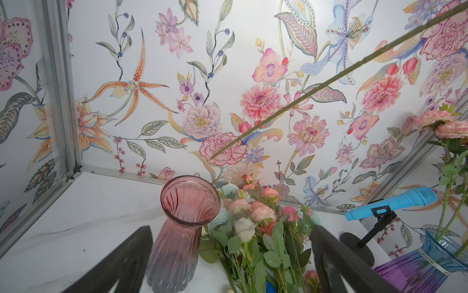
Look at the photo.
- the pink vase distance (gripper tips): 21.9 cm.
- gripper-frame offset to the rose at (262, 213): Right by 8.5 cm; down by 28.1 cm; forward by 26.3 cm.
